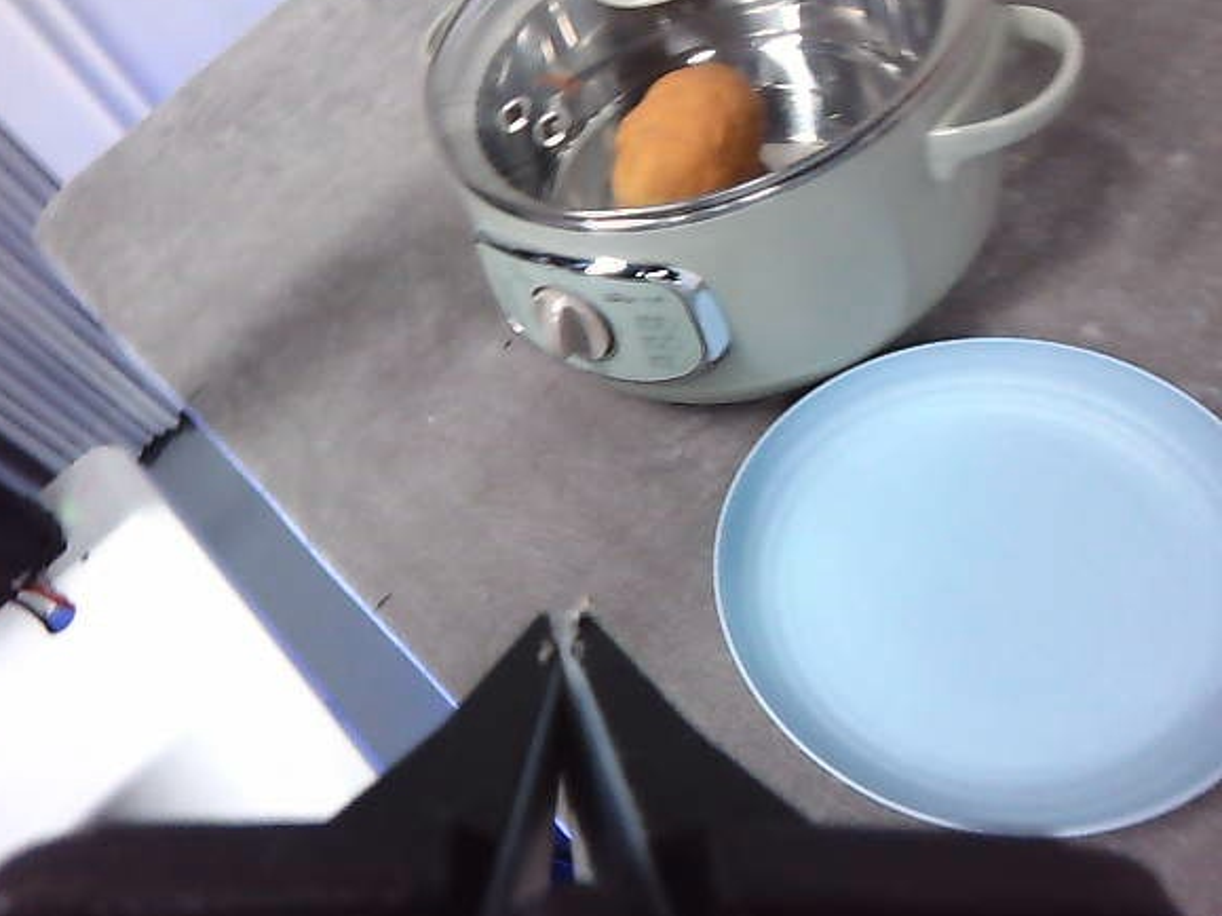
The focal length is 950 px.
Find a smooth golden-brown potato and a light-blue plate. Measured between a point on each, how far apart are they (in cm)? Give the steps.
Smooth golden-brown potato: pixel (689, 142), depth ≈ 40.9 cm
Light-blue plate: pixel (971, 537), depth ≈ 38.1 cm
Offset across the image ≈ 19.9 cm
Depth offset = 40.9 - 38.1 = 2.8 cm
Distance = sqrt(offset across the image^2 + depth offset^2) = sqrt(19.9^2 + 2.8^2) = 20.1 cm
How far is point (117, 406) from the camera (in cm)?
169.3
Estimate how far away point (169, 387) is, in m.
0.608
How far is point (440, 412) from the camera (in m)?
0.519
